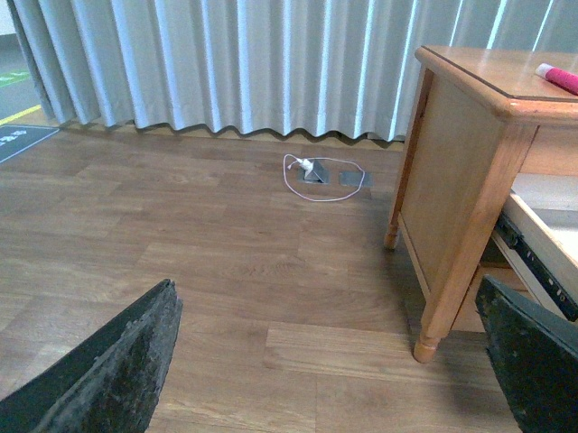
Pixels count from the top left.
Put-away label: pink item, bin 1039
How far off is the point at (435, 140) from whoever took this picture?
Answer: 67.5 cm
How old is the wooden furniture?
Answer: Can't tell from the photo.
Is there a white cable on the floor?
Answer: Yes, there is.
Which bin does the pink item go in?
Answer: The pink item goes in bin 1039.
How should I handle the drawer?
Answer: Slide it gently and straight, keeping fingers clear of its edges.
